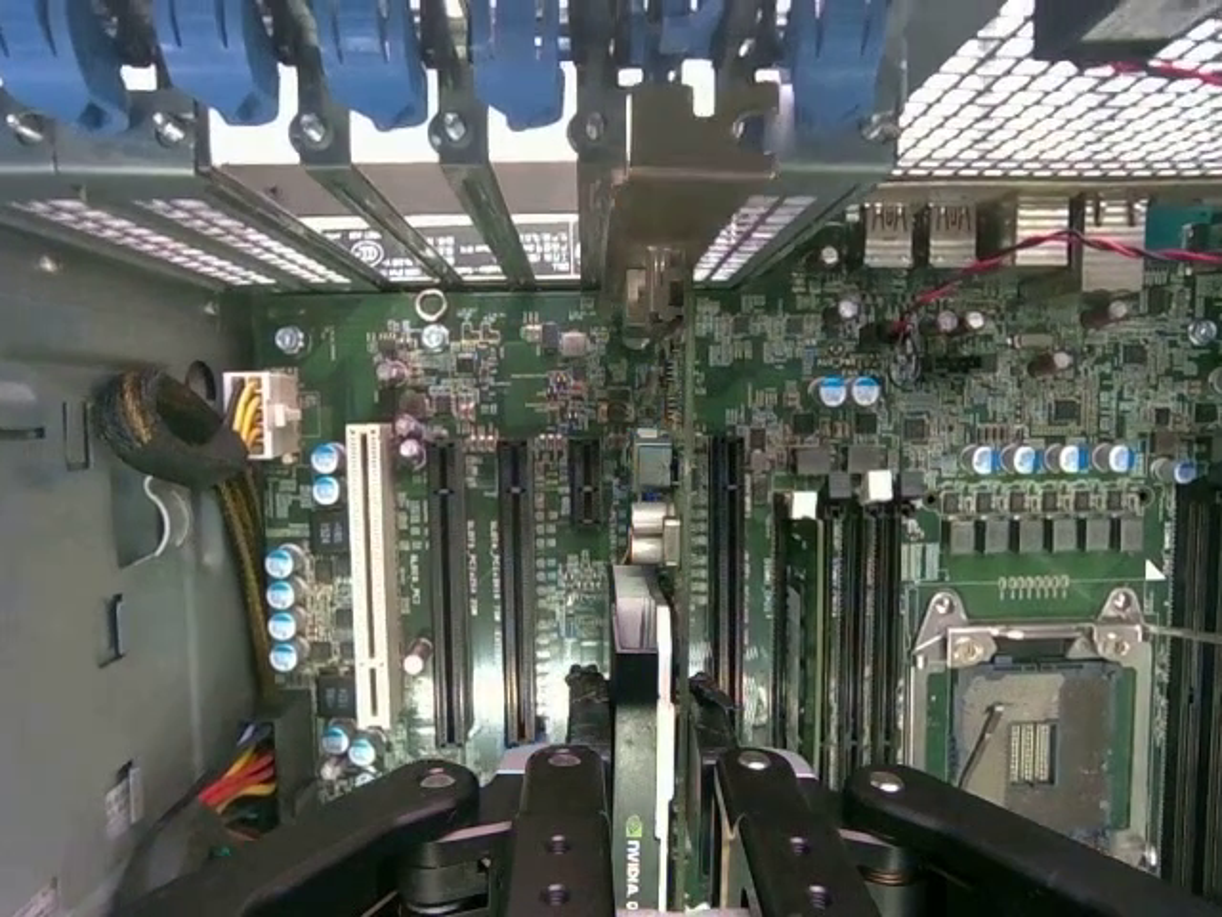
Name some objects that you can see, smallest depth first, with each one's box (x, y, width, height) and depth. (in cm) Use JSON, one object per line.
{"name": "blue plastic clip", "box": [0, 0, 130, 134], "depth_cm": 9.4}
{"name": "blue plastic clip", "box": [153, 0, 126, 126], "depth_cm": 9.5}
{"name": "blue plastic clip", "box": [311, 0, 117, 130], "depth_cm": 9.6}
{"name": "blue plastic clip", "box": [785, 0, 105, 134], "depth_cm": 9.6}
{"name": "blue plastic clip", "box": [470, 0, 95, 130], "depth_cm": 9.9}
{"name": "red wire", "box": [1109, 61, 113, 25], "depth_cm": 11.2}
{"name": "black sleeved cable", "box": [95, 369, 180, 328], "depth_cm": 15.7}
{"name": "green motherboard", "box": [248, 264, 974, 603], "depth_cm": 22.6}

